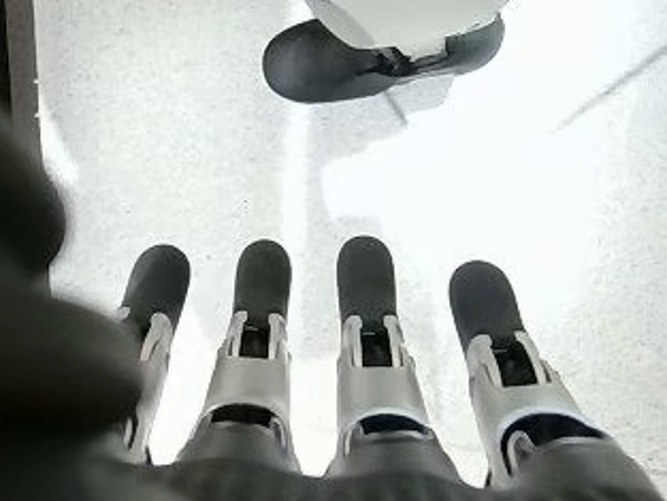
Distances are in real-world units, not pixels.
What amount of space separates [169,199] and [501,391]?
516 millimetres

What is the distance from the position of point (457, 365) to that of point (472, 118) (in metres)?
0.21

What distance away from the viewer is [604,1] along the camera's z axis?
492 millimetres

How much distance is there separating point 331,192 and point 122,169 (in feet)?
0.66

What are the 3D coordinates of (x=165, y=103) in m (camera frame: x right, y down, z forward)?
(-0.153, -0.133, 0.565)

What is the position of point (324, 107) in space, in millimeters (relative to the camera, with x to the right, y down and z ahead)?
(-8, -121, 542)

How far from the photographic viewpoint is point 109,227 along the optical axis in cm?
59.4

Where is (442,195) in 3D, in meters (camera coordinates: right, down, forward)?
(0.088, -0.045, 0.538)

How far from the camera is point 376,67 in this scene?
490mm

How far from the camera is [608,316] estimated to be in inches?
21.04

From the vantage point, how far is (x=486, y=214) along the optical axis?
21.05 inches

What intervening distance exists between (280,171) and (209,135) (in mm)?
72

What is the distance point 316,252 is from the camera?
563 mm

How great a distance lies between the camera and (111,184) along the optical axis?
587 mm

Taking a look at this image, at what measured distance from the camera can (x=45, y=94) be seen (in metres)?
0.58

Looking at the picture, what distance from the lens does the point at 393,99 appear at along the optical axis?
0.53m

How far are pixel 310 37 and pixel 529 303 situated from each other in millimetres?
278

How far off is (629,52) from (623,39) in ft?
0.03
